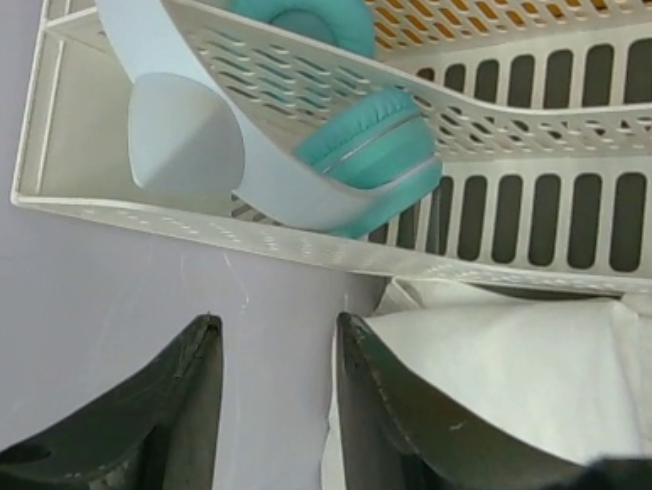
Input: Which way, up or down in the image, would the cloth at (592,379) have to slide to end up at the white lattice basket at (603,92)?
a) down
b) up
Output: b
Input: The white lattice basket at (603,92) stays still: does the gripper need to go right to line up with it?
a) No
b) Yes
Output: b
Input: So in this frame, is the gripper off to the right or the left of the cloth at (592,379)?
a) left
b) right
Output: a
